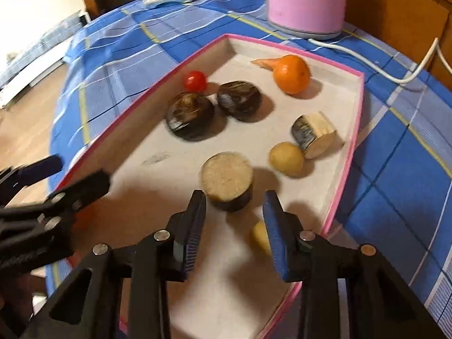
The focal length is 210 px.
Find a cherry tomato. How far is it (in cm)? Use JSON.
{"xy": [196, 80], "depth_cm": 21.1}
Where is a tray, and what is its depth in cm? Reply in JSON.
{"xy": [233, 297], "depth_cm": 10.7}
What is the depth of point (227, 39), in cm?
26.2
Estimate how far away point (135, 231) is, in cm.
13.7
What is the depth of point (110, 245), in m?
0.128
